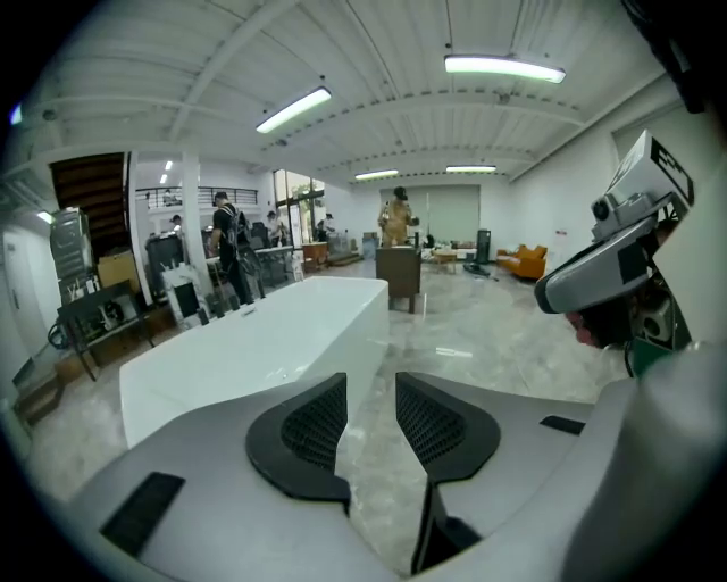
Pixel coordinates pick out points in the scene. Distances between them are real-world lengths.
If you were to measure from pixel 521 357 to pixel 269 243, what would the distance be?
5.00 metres

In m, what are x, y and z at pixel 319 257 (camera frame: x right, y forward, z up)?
(-1.264, 4.358, 0.851)

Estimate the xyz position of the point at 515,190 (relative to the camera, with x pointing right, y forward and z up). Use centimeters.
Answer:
(438.1, 377.8, 298.0)

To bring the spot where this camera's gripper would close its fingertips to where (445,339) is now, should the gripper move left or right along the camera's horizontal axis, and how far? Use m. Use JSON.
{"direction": "right", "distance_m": 0.707}

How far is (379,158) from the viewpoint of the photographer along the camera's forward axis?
3.67 m

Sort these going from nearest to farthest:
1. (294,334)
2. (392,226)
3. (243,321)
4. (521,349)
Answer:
(294,334) → (243,321) → (521,349) → (392,226)

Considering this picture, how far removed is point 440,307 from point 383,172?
3.79 meters

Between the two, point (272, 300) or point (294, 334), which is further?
point (272, 300)

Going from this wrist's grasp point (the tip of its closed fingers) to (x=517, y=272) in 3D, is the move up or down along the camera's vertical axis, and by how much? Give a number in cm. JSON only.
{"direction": "up", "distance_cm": 43.3}

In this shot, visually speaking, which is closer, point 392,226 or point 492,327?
point 492,327

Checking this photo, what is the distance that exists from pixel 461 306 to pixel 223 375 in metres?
2.40

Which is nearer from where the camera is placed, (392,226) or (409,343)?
(409,343)

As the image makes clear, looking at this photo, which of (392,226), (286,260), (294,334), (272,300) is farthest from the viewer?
(286,260)

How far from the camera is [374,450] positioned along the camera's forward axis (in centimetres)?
64.4

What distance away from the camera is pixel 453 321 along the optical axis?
178.4 centimetres

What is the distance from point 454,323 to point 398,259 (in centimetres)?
92.8

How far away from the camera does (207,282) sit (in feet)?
6.97

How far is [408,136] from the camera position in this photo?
2.69 m

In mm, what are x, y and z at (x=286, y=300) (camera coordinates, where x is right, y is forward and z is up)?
(-499, 996, -65)

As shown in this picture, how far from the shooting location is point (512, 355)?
44.76 inches

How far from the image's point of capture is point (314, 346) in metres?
0.58

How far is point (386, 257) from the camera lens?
1872mm

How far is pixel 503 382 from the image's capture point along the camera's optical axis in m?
0.91

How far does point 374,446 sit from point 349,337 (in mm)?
570

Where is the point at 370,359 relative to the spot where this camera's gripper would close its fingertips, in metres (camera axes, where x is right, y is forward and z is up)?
(0.008, 0.903, -0.375)

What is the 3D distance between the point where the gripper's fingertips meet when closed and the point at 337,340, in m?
0.55

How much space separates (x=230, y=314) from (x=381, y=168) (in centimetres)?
464.6
